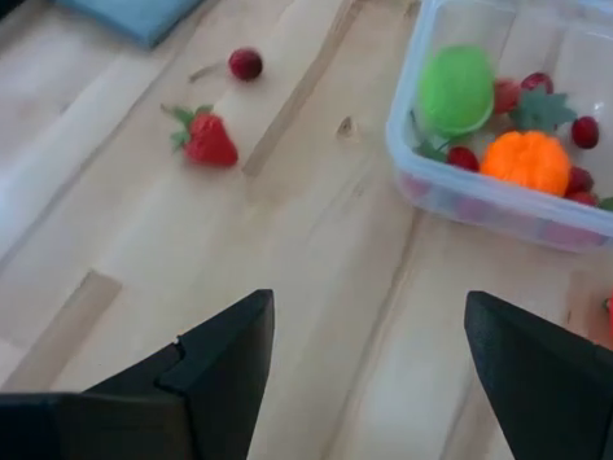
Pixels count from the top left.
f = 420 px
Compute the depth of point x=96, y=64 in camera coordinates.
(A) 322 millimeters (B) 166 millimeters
A
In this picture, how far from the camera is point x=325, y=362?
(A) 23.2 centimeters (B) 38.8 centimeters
A
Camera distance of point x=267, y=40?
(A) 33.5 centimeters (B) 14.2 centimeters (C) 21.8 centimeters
A
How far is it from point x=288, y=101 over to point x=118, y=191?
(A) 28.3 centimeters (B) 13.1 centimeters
B
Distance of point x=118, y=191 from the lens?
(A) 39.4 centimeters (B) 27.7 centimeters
B
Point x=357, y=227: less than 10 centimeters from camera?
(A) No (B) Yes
A
